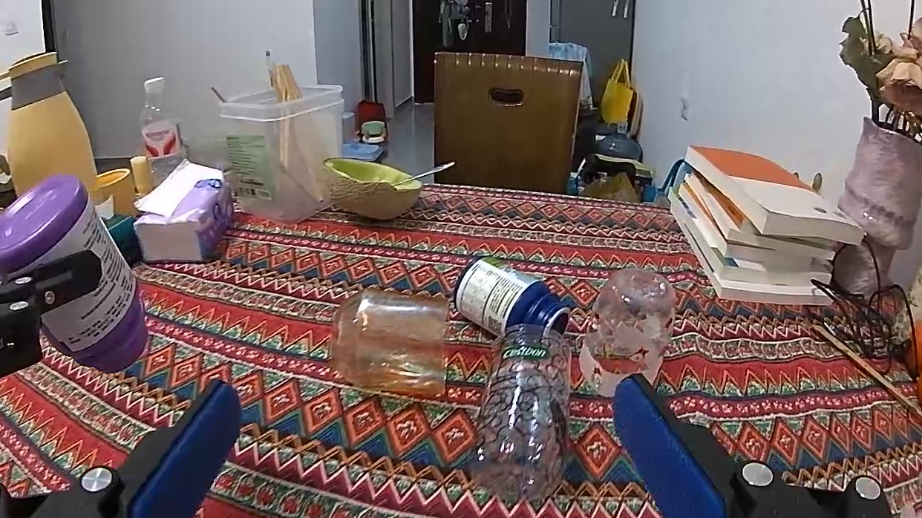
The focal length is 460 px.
### Left or right: in which direction does the thermos at <41, 129> need to move to be horizontally centred, with the camera kept still?
A) right
B) left
A)

### The plastic box at <282, 151> stays where it is. Does the thermos at <41, 129> need to be moved left or right to reach it?
A) left
B) right
B)

### Hey, can you tell me whether the plastic box at <282, 151> is closer to the camera or farther from it than the amber jar at <390, 344>?
A) farther
B) closer
A)

### Imagine sliding the amber jar at <390, 344> to where the blue-capped bottle at <505, 296> is: how far left/right, up/down and forward/back does it go, by the camera's axes?
A) 9.2 cm to the left, then 2.8 cm down, then 5.8 cm forward
B) 9.2 cm to the right, then 2.8 cm down, then 5.8 cm forward
C) 9.2 cm to the left, then 2.8 cm up, then 5.8 cm forward
D) 9.2 cm to the right, then 2.8 cm up, then 5.8 cm forward
D)

